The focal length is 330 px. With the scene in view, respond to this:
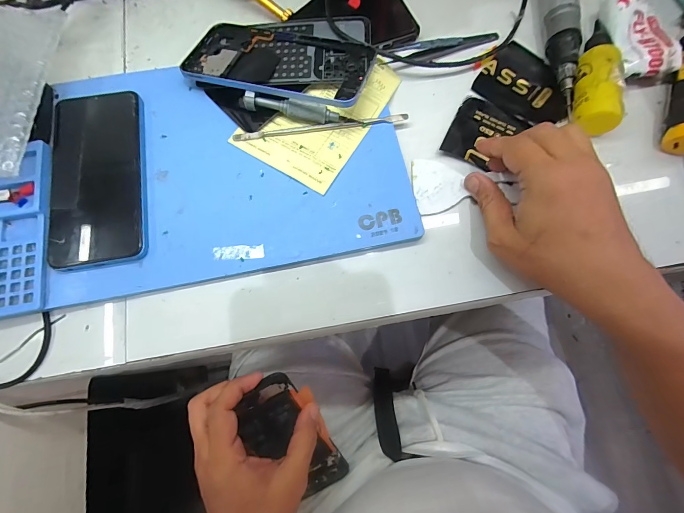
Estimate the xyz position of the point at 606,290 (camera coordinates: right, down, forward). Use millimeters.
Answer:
(172, 22, 217)

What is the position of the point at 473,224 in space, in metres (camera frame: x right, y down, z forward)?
(0.117, -0.028, 0.298)

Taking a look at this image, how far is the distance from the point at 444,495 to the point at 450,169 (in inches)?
11.49

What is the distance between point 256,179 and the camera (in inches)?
11.79

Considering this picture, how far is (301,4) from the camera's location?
0.35 metres

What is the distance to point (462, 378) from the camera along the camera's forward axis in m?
0.44

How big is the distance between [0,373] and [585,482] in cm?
56.2

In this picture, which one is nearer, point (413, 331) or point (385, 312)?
point (385, 312)

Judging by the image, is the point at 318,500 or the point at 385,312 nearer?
the point at 385,312

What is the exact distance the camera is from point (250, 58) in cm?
32.2

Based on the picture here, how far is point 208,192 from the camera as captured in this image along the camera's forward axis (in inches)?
11.69

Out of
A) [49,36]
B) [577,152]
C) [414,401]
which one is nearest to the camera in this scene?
[577,152]

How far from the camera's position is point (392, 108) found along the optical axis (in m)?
0.32

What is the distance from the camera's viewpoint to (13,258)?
270 millimetres

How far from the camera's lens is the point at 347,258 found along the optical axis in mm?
286

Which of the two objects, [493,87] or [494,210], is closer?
[494,210]

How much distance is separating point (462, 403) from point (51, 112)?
1.785ft

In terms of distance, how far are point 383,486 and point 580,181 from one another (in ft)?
1.06

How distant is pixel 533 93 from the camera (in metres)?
0.34

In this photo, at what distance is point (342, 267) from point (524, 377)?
11.60 inches

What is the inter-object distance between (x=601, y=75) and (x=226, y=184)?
0.35 metres

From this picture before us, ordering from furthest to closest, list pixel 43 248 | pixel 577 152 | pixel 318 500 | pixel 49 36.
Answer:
pixel 318 500, pixel 49 36, pixel 43 248, pixel 577 152

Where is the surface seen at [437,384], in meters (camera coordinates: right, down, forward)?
(0.130, 0.172, 0.453)
